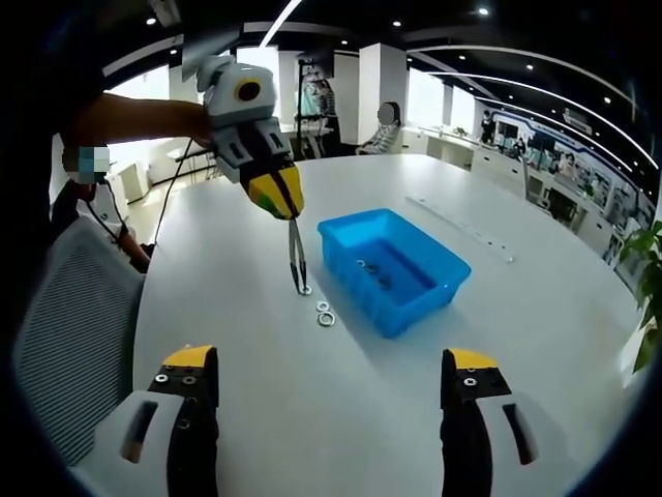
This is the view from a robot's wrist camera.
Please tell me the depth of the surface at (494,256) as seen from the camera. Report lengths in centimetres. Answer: 31.6
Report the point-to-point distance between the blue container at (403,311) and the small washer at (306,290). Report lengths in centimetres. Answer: 12.6
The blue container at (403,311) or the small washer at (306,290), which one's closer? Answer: blue container
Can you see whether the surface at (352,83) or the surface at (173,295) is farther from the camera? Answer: surface at (352,83)
